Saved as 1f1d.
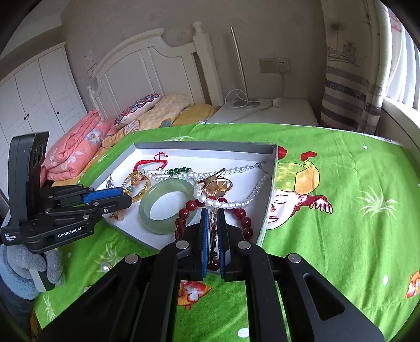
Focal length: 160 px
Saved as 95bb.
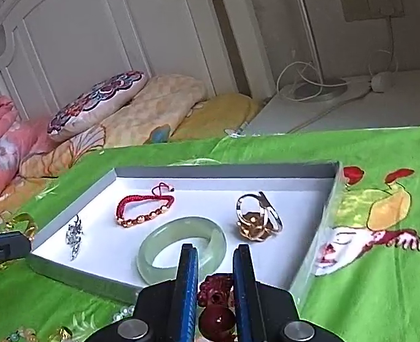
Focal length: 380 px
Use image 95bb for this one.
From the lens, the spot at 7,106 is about 1311 millimeters away.
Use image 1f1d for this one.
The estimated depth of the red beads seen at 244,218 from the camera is 154 millimeters.
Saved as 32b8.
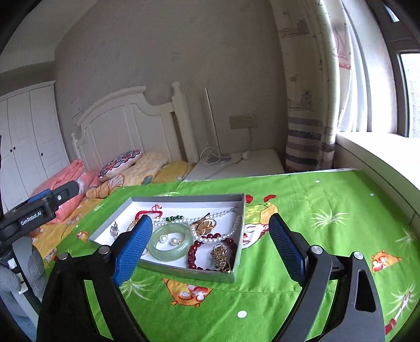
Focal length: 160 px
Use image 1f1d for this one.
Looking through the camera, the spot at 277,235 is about 143 millimeters away.
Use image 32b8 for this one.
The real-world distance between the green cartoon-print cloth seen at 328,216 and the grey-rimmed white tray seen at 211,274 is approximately 221 millimeters.
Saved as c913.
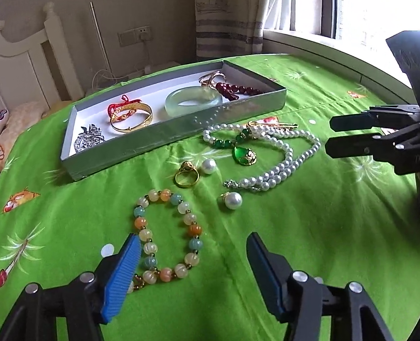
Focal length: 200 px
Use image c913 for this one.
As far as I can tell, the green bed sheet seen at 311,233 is 140 millimeters from the camera.
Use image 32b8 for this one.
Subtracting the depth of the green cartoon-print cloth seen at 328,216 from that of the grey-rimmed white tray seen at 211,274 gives -58 millimeters.
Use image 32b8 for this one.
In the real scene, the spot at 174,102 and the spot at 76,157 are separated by 1636 millimeters, point to point.
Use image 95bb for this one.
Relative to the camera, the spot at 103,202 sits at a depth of 456 millimeters.
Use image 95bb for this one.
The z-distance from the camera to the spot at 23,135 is 1302 millimeters.
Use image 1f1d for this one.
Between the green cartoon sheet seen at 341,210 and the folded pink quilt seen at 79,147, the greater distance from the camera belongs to the folded pink quilt.
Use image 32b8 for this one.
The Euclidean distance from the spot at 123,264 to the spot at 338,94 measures 570 millimeters.
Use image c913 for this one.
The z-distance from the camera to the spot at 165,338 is 92 millimeters.
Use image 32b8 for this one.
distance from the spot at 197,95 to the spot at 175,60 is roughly 319 millimeters
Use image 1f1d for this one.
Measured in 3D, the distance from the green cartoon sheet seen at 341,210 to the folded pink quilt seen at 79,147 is 1273 millimeters.
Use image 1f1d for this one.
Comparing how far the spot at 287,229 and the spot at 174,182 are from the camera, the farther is the spot at 174,182.
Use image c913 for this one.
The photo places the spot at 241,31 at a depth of 716 millimeters.
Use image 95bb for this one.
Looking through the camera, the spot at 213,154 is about 492 millimeters away.
